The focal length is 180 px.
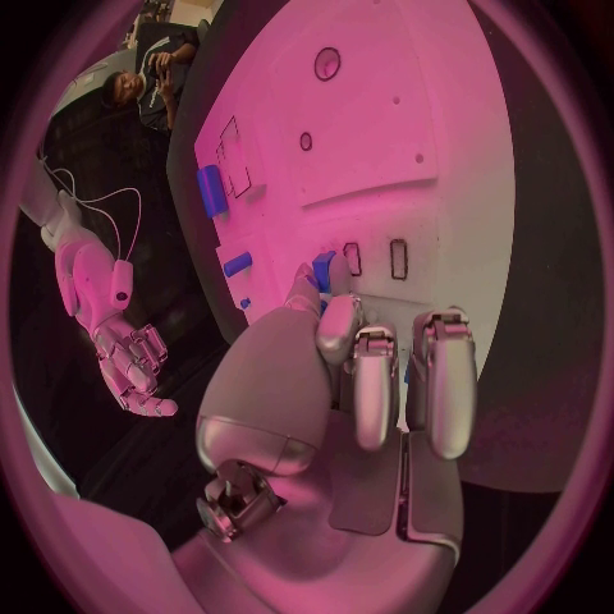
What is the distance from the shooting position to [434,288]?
0.107 m

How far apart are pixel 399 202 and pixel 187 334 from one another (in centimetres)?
113.5

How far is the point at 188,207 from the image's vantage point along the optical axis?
37.5cm

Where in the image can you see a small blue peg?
(322,270)

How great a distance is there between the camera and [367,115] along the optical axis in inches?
3.26

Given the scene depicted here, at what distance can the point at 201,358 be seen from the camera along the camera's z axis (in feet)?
2.982

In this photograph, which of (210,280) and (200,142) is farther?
(210,280)

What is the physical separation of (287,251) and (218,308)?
42.2 cm

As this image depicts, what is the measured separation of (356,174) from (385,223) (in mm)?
34

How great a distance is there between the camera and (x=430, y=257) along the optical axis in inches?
3.94

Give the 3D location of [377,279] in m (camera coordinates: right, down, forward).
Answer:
(0.053, -0.017, 0.132)

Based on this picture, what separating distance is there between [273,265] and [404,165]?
0.574ft

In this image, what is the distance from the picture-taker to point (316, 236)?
6.06 inches

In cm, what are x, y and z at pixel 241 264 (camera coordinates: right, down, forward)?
(-9.1, -4.5, 21.8)

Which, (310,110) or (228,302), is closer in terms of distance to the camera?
(310,110)

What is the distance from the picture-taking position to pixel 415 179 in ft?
0.278

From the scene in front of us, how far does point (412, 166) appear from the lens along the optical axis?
82mm

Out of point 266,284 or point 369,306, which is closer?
point 369,306
